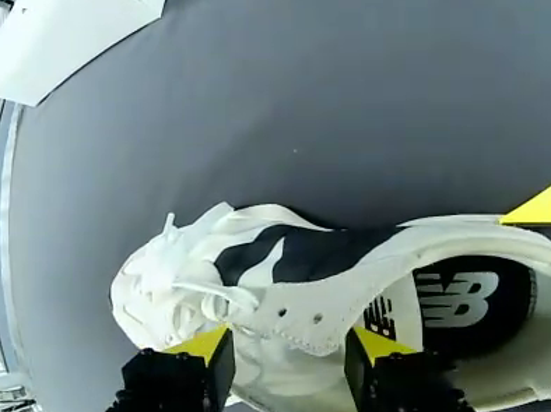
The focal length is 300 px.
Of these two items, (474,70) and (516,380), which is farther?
(474,70)

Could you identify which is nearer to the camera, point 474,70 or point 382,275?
point 382,275

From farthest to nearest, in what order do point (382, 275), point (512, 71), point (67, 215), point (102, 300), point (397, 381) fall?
point (67, 215) → point (102, 300) → point (512, 71) → point (382, 275) → point (397, 381)

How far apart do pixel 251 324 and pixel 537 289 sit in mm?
141

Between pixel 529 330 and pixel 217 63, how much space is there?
0.944 feet

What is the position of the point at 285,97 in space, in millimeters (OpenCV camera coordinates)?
(7, -79, 204)

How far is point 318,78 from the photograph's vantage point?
7.68 inches

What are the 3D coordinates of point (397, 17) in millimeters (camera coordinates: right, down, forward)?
(88, -142, 173)

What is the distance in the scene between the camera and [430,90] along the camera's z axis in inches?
6.46

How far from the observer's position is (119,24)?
266 mm

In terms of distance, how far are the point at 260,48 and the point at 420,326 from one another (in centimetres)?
22.2

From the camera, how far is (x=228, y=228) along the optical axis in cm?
16.8

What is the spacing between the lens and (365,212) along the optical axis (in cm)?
17.7

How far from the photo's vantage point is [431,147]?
163mm

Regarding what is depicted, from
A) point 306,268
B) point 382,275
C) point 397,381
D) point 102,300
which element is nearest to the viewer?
point 397,381

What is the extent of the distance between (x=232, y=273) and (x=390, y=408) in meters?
0.093

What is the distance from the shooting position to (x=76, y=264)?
0.301 m

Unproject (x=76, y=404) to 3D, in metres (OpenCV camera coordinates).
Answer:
(-0.338, 0.321, 0.321)

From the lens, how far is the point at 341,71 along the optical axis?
0.189m

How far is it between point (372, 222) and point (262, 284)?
89 millimetres

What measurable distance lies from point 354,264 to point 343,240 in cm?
2.1

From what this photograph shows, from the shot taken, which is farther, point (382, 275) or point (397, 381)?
point (382, 275)

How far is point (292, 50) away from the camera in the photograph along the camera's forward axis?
0.204 meters
